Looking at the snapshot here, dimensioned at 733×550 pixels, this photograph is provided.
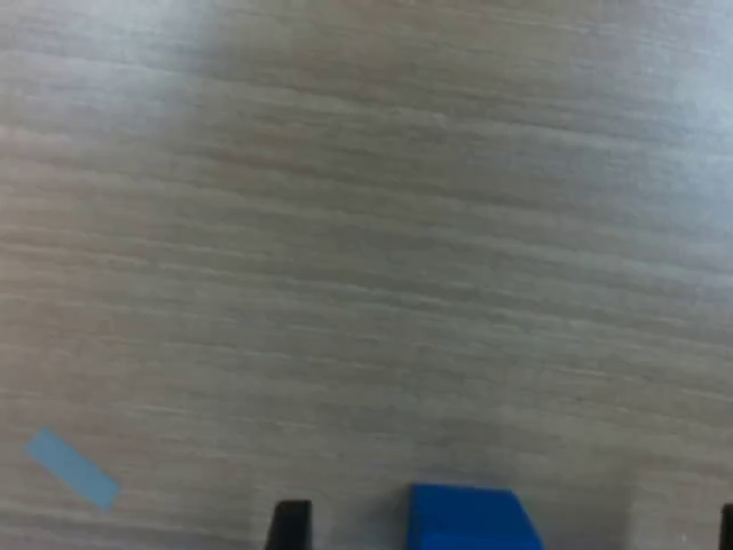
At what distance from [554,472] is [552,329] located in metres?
0.035

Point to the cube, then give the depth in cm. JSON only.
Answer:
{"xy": [472, 517], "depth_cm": 15.2}

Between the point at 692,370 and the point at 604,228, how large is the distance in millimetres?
40

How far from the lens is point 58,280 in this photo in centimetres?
16.0

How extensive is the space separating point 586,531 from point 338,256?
90 mm

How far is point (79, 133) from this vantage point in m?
0.157

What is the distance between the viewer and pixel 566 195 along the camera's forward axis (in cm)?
16.2

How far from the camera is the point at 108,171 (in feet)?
0.518

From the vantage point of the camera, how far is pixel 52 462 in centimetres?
16.4

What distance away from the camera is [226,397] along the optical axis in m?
0.164

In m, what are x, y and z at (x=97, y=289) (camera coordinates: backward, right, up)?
(-0.160, -0.061, -0.003)

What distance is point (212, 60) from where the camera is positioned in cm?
15.6

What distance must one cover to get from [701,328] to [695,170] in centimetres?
3.7

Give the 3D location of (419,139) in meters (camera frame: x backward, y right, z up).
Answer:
(-0.159, 0.012, 0.031)

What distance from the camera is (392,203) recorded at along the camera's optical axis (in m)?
0.161
